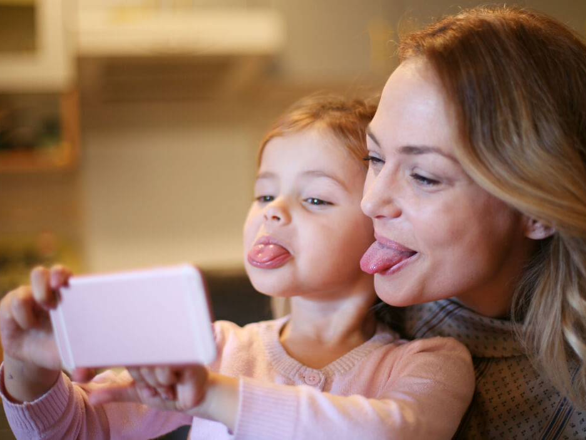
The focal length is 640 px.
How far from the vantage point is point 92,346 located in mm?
555

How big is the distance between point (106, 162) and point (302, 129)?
2.35 meters

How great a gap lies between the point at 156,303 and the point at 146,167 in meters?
2.67

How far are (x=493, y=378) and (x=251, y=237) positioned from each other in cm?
37

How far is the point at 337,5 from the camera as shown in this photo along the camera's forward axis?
2.97m

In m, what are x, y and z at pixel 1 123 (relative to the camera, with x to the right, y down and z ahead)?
(-1.24, -0.41, 2.78)

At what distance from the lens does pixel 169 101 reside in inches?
123

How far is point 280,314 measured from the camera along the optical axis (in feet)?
3.60

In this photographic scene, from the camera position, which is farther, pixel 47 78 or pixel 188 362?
pixel 47 78

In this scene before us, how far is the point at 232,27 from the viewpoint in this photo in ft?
8.12

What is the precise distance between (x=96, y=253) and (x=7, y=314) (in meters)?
2.49

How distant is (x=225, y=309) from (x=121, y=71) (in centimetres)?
125

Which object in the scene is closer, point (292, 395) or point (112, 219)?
point (292, 395)

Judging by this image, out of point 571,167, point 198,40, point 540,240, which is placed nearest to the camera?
point 571,167

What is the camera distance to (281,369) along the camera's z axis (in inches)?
32.4

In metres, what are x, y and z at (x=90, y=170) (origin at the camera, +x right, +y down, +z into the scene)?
(-0.95, -0.23, 3.04)

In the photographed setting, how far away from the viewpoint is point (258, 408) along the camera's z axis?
1.92 feet

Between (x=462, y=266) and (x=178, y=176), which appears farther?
(x=178, y=176)

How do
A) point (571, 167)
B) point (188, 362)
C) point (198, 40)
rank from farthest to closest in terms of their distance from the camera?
point (198, 40), point (571, 167), point (188, 362)

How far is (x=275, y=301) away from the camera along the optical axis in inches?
45.1

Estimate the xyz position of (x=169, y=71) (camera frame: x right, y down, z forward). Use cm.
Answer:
(-53, -63, 277)

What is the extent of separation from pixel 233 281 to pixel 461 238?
4.56 ft

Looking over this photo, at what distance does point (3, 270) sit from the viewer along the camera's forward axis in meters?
2.86
